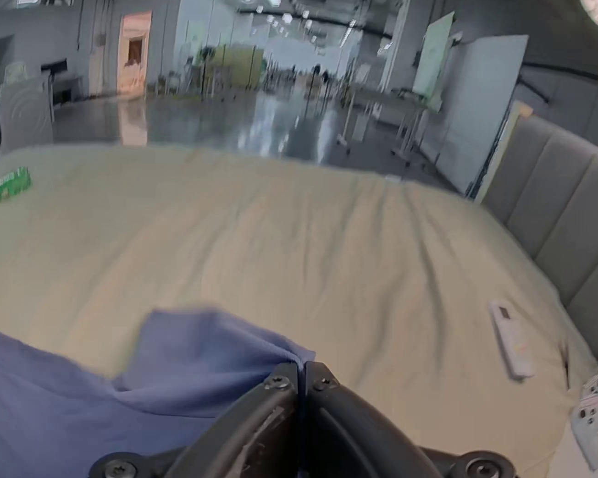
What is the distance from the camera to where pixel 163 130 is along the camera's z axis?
269.1 cm

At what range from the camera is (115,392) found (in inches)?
6.32

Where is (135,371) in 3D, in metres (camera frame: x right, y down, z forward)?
(-0.148, 0.117, 0.184)

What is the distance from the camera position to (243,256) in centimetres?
35.9

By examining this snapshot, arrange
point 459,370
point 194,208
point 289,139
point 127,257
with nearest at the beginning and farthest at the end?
point 459,370 < point 127,257 < point 194,208 < point 289,139

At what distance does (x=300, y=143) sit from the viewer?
274.5cm

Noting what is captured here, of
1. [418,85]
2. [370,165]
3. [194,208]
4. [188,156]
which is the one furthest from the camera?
[418,85]

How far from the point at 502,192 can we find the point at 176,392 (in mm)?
909

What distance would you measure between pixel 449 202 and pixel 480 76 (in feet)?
8.378

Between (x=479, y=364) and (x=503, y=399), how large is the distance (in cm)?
6.0

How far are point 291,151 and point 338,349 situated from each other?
2.395 meters

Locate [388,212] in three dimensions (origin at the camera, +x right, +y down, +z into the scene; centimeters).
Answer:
(19.5, -6.0, 54.8)

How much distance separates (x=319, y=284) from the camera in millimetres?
338

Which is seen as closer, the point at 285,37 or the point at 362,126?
the point at 362,126

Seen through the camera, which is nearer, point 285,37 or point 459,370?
point 459,370

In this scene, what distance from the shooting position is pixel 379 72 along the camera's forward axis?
544.1 cm

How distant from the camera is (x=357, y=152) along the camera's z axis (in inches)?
111.03

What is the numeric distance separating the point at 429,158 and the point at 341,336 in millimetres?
3573

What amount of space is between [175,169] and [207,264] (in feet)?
1.159

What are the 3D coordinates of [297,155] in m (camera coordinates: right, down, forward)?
(-0.017, -0.785, 2.374)

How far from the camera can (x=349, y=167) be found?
229.7 centimetres

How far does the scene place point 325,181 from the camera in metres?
0.627

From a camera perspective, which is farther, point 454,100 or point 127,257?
point 454,100
